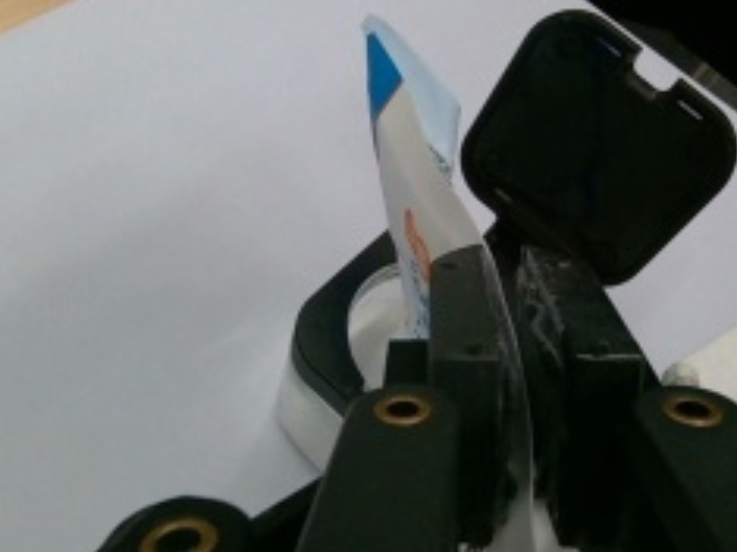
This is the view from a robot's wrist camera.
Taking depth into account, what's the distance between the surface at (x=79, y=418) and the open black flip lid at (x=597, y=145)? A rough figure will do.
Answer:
8in.
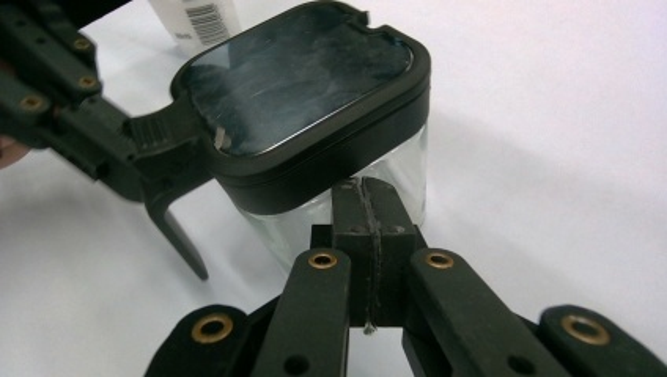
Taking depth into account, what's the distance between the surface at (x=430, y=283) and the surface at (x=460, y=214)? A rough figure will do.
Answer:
4in.
